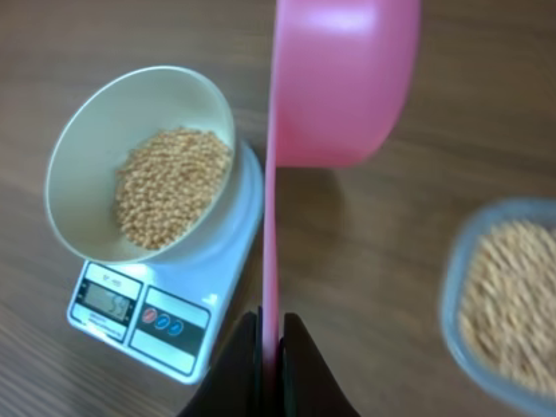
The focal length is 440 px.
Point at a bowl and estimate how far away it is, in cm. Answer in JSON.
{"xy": [161, 97], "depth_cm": 38.7}
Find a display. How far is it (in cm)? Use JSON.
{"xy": [107, 302], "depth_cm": 39.5}
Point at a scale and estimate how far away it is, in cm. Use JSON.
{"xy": [149, 307], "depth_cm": 37.8}
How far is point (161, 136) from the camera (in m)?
0.41
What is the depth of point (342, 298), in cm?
34.9
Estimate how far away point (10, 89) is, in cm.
58.8
